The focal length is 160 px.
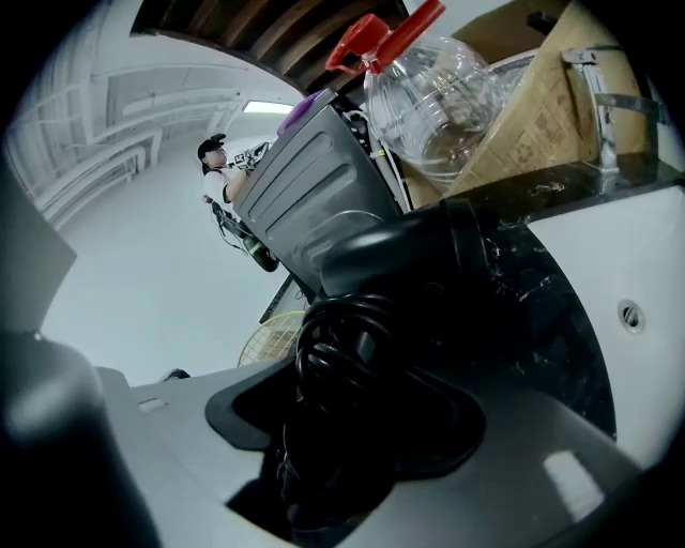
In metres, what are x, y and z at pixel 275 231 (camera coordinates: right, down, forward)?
(-0.242, -0.153, 0.548)

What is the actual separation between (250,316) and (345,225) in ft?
5.228

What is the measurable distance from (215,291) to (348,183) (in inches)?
64.84

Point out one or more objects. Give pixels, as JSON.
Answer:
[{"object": "black hair dryer", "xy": [429, 253]}, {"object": "clear plastic bottle", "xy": [448, 96]}]

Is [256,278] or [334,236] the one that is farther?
[256,278]

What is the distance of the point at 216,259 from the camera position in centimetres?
141.5

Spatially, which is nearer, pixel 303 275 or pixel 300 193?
pixel 300 193

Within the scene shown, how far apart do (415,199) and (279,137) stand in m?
0.360

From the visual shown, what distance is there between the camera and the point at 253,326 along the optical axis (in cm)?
154.7

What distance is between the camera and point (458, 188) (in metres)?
0.206

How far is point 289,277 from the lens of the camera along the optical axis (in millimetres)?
2084

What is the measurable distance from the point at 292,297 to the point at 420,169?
1.840 metres

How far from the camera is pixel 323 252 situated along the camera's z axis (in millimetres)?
556

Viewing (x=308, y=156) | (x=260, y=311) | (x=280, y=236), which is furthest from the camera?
(x=260, y=311)

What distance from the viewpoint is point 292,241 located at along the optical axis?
0.559 metres

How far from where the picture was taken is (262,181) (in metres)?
0.410

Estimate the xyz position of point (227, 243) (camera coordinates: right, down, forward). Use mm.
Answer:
(-1260, -335, 1534)

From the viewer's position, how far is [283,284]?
1.973m
